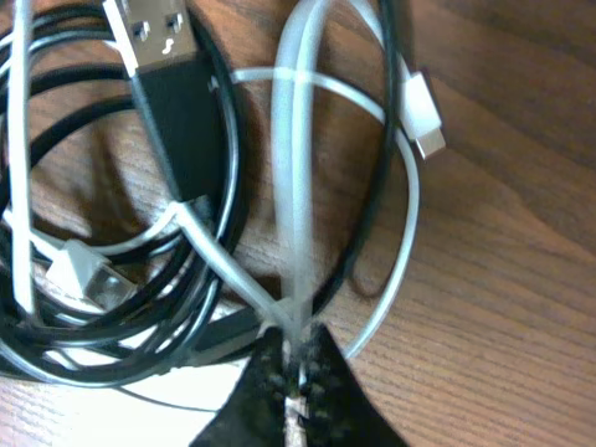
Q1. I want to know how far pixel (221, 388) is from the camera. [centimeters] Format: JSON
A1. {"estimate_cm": 14.0}

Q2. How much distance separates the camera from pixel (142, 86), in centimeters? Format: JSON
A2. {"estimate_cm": 9.8}

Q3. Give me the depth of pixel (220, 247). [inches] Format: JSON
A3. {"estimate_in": 4.5}

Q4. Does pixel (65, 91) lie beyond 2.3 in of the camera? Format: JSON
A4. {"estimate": true}

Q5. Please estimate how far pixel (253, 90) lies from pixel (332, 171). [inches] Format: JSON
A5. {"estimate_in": 1.4}

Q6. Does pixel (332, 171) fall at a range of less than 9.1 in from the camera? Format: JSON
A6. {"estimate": true}

